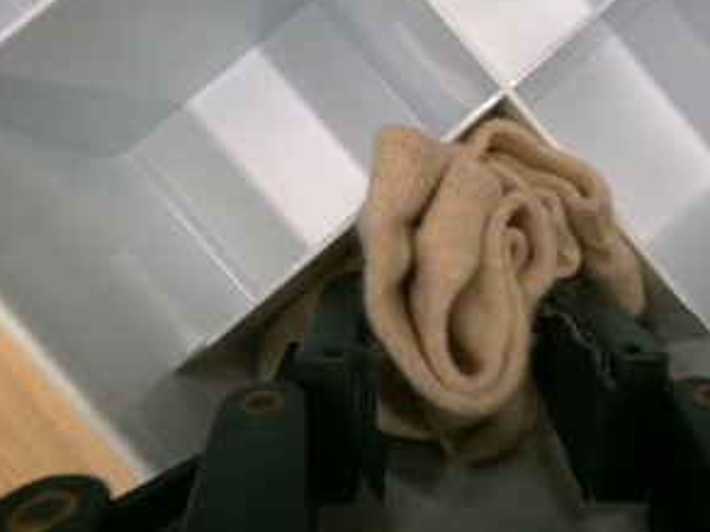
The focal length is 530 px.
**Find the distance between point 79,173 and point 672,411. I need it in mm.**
126 mm

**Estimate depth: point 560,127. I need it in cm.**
14.4 cm

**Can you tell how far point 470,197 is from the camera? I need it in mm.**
71 mm

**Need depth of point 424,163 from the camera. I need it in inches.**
2.7 in

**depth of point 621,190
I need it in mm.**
143 mm

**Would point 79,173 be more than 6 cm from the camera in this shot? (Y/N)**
Y

